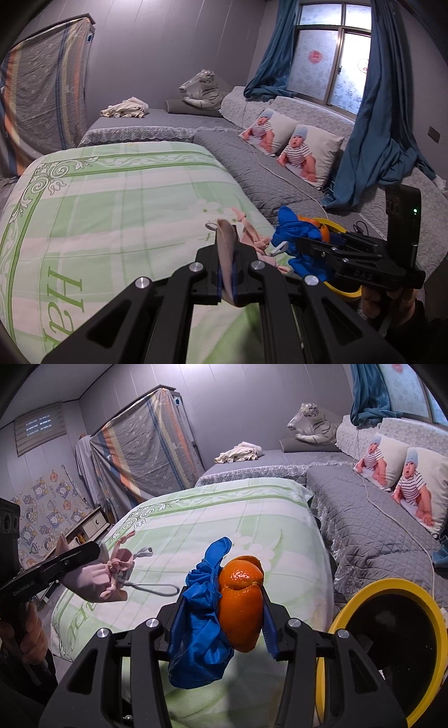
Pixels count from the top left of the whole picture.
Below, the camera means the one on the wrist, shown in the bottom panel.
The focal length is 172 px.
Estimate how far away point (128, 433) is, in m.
1.621
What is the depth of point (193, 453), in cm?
187.8
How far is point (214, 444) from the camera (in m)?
2.054
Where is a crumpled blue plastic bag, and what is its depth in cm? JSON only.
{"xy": [196, 633], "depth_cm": 9.4}
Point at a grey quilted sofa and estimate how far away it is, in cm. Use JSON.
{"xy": [364, 521], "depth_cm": 46.6}
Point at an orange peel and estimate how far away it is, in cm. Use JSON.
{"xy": [241, 607], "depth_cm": 9.3}
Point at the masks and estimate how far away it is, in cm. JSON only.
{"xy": [95, 585], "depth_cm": 11.7}
